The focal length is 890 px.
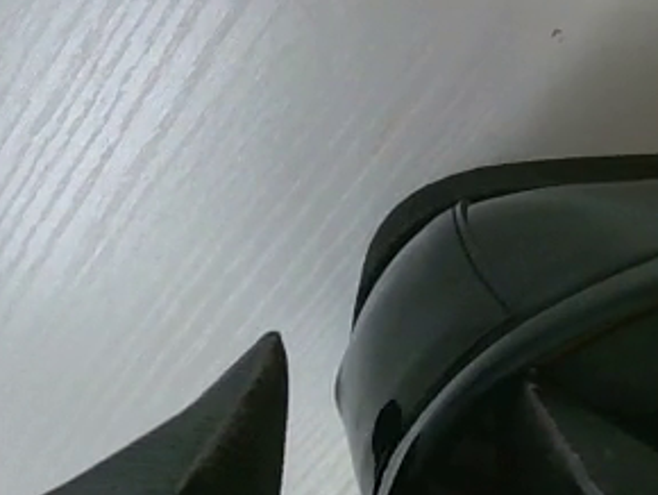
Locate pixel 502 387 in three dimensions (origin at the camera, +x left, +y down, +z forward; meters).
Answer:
(-0.024, 0.020, 0.123)

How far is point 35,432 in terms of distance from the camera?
23.5 centimetres

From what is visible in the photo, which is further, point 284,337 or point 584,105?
point 284,337

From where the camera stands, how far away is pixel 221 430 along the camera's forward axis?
0.334 feet

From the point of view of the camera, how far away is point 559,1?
7.77 inches

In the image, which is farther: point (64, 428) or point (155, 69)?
point (64, 428)

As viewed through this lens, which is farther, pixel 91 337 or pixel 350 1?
pixel 91 337

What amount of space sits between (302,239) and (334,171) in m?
0.018

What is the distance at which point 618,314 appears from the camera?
0.124m

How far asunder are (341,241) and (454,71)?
4.9 cm

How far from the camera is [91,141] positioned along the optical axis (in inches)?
8.47

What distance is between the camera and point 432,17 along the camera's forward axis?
0.659 feet

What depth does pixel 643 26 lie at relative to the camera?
19.7 cm

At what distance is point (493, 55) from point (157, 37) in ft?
0.255

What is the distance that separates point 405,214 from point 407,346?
0.071 m

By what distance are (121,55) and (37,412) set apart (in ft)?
0.307

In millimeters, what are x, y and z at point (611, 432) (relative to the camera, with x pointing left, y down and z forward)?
(-32, 21, 99)

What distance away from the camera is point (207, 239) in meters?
0.218

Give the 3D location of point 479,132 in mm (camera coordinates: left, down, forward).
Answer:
(-36, -27, 206)

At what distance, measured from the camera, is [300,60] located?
0.676 ft

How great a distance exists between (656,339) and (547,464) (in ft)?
0.381
